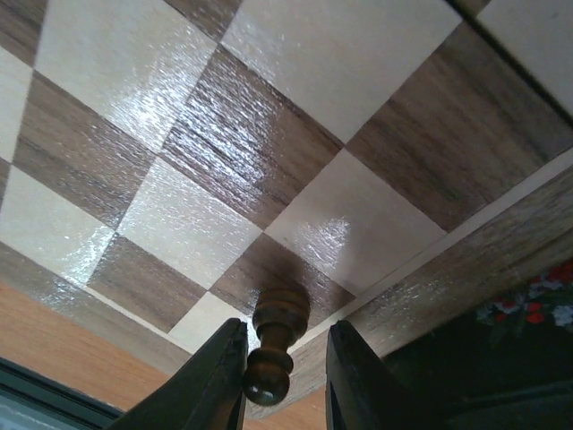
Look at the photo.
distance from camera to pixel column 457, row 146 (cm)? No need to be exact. 7 centimeters
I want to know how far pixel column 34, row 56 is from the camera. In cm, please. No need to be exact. 7 centimeters
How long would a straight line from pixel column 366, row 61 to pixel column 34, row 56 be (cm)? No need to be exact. 7 centimeters
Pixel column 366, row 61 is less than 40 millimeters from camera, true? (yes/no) no
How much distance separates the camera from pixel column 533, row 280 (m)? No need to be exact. 0.09 meters
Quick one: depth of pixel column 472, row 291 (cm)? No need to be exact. 9 centimeters
